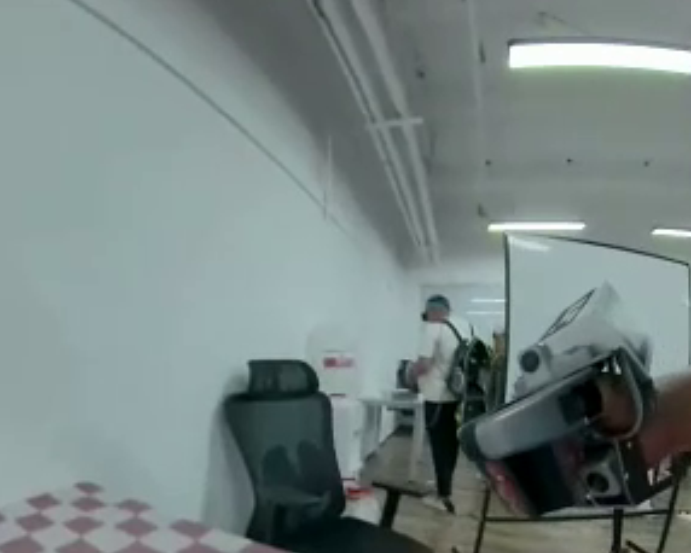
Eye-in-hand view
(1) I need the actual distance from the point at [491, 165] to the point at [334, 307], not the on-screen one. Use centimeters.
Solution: Roughly 329.9 cm
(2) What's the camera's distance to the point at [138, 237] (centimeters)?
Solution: Roughly 100.1 cm
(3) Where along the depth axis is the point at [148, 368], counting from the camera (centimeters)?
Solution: Roughly 95.8 cm
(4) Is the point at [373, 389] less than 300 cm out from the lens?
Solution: No
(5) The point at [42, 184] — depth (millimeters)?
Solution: Roughly 709 mm
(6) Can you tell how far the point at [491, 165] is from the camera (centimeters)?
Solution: Roughly 480.0 cm
